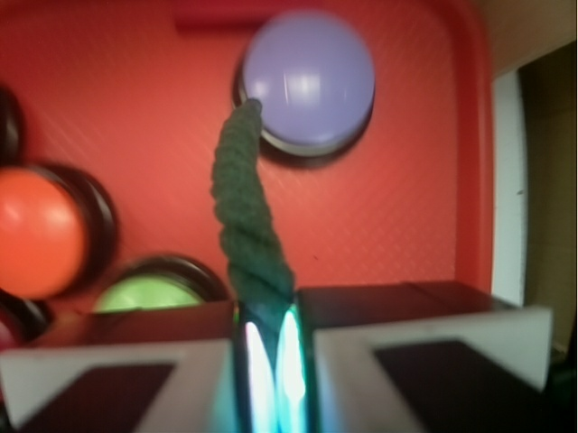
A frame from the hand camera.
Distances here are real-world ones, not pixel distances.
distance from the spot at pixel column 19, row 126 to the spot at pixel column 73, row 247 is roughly 0.095 m
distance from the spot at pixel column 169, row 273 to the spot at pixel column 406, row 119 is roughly 0.179 m
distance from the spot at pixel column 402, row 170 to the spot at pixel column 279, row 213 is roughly 0.087 m
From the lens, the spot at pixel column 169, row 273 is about 0.169 m away.
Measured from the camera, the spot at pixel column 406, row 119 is 0.194 m away.
